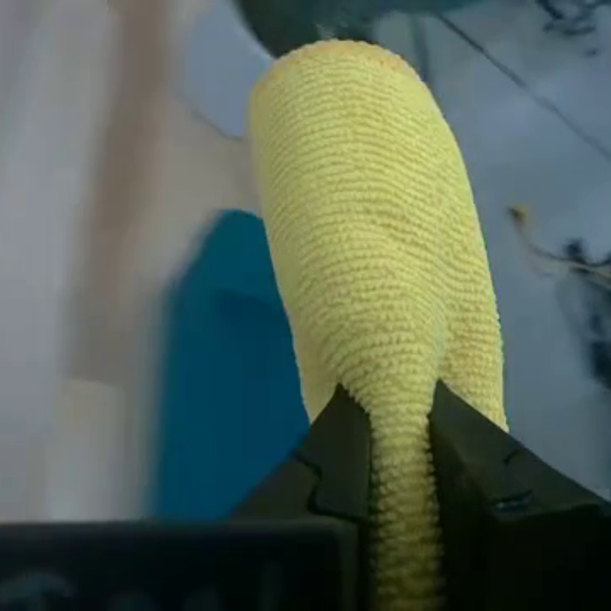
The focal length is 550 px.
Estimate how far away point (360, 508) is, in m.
0.061
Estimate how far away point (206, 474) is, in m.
0.294
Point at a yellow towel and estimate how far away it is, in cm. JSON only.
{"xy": [370, 221], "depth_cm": 10.4}
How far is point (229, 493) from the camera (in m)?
0.299
